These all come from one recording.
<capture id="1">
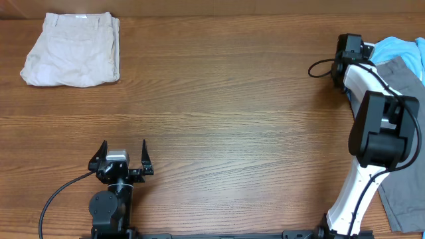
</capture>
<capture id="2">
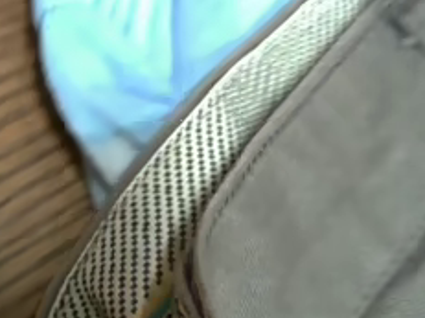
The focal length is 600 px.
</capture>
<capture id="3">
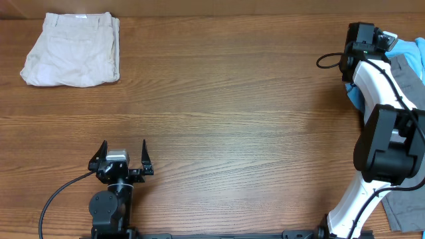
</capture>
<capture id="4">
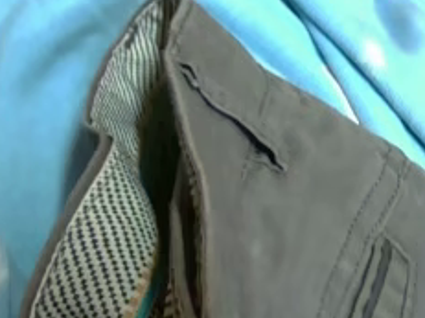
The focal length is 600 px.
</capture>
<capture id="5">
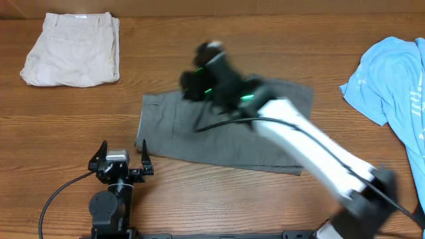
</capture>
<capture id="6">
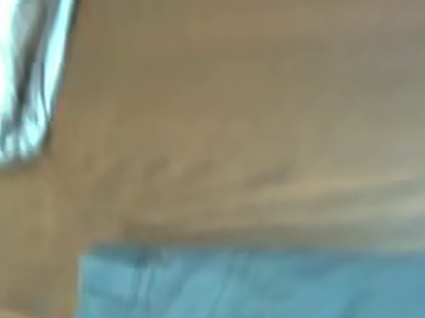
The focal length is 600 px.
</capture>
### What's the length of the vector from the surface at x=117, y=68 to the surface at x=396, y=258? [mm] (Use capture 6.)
Around 239 millimetres.

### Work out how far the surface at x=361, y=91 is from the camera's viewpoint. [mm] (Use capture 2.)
Around 130 millimetres.

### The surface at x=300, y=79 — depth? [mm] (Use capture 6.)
I'd say 380 millimetres.

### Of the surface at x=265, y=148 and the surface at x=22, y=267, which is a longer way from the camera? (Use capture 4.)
The surface at x=265, y=148 is deeper.

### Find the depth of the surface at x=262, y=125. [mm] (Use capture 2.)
I'd estimate 120 millimetres.

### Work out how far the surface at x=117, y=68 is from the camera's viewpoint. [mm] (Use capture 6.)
It's about 442 millimetres away.

